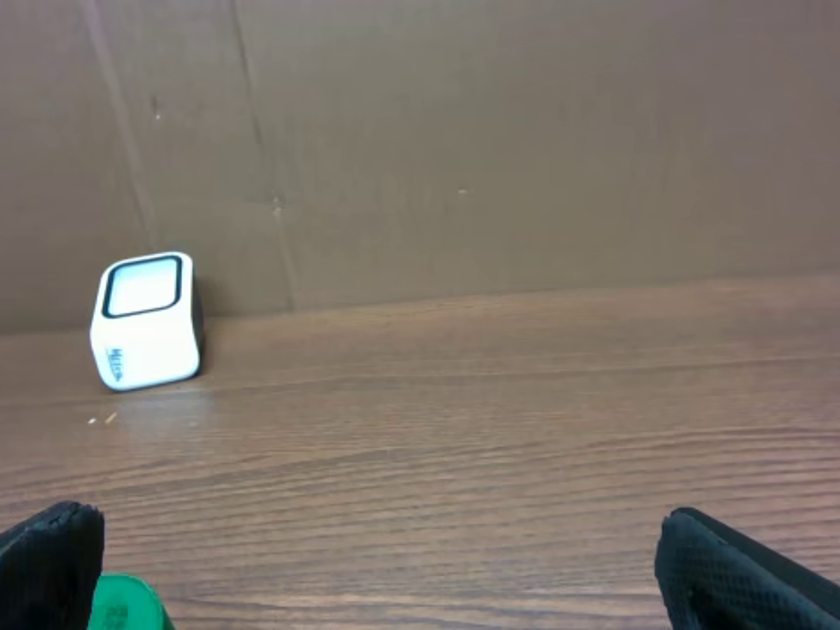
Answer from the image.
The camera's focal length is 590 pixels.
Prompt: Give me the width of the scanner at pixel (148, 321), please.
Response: 9.4 centimetres.

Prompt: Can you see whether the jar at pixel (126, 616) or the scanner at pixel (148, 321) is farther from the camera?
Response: The scanner.

